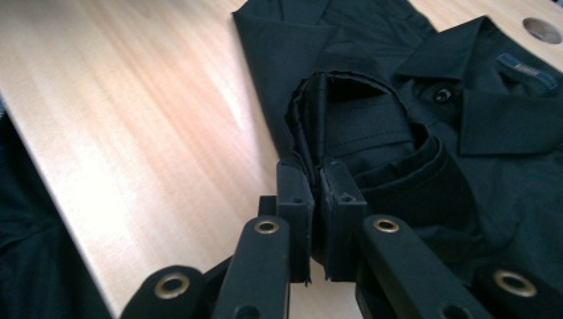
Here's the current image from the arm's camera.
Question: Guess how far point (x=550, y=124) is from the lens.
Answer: 0.216 meters

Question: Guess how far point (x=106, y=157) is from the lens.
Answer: 0.190 meters

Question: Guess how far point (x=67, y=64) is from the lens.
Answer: 0.224 meters

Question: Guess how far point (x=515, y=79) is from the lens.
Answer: 0.261 meters

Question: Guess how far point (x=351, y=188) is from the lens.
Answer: 0.083 meters

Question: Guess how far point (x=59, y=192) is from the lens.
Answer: 0.175 meters

